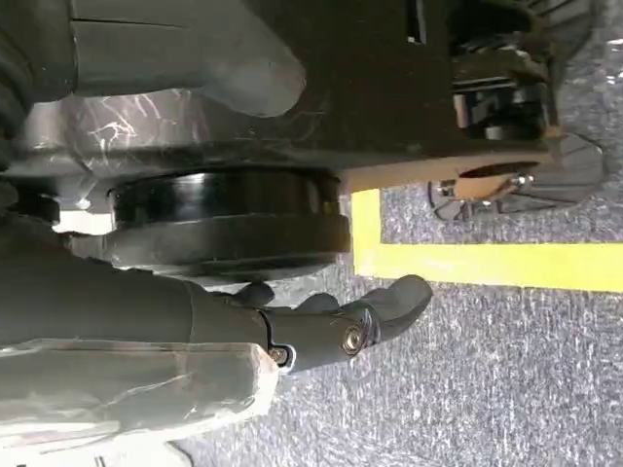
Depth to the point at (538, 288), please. 601 millimetres.
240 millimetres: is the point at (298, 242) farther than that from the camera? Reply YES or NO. NO.
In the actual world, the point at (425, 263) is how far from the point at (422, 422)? 288 millimetres.
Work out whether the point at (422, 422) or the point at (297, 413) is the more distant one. The point at (297, 413).
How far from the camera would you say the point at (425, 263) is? 726 millimetres.
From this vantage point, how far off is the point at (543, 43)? 229 millimetres.
